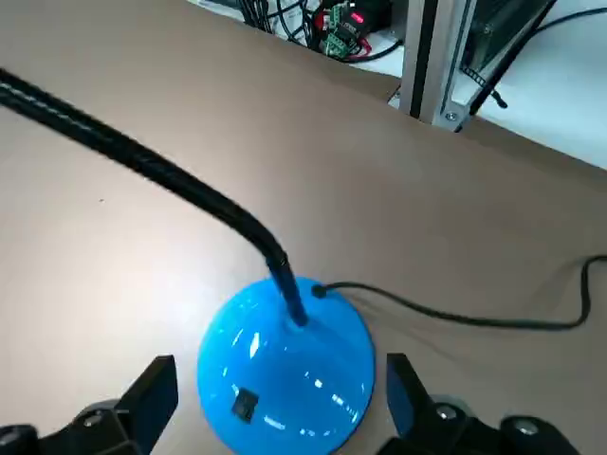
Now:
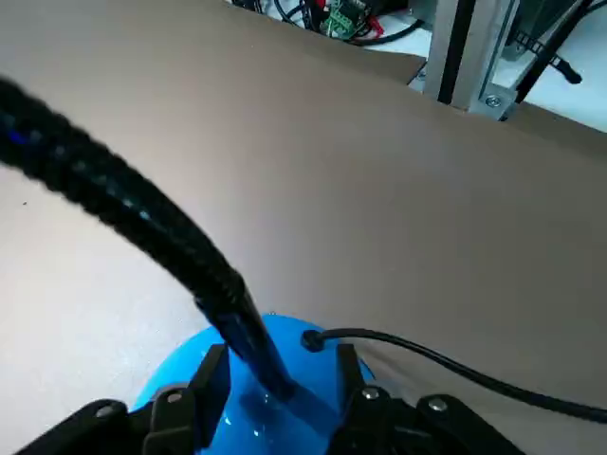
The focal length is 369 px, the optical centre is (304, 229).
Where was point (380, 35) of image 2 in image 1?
[369, 53]
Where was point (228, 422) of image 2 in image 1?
[267, 339]
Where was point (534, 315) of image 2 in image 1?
[464, 272]
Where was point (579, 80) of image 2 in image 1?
[506, 106]
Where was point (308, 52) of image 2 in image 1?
[311, 72]
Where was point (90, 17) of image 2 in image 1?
[127, 37]
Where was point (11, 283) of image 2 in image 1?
[105, 259]
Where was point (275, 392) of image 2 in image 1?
[298, 322]
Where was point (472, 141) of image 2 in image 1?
[433, 148]
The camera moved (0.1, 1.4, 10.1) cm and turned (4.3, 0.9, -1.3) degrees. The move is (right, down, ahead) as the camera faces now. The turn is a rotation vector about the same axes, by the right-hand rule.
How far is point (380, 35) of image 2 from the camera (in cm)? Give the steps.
Match in image 1: (369, 53)
Lens distortion: small
With the camera's turn undone = (369, 53) rotated by (-4.3, -0.9, 1.3) degrees = (365, 88)
Disparity in y = 88 - 35 = 53 px
Pixels from centre = 88 - 229 = -141 px
Depth = (focal length * move down - pixels from centre * move ahead) / disparity = (369 * 1.4 - (-141) * 10.1) / 53 = (516.6 - (-1424.1)) / 53 = 1940.7 / 53 = 36.6 cm
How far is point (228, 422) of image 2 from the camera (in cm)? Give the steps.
Match in image 1: (267, 339)
Lens distortion: small
With the camera's turn undone = (267, 339) rotated by (-4.3, -0.9, 1.3) degrees = (257, 369)
Disparity in y = 369 - 422 = -53 px
Pixels from centre = 369 - 229 = 140 px
Depth = (focal length * move down - pixels from centre * move ahead) / disparity = (369 * 1.4 - 140 * 10.1) / (-53) = (516.6 - 1414) / (-53) = -897.4 / (-53) = 16.9 cm
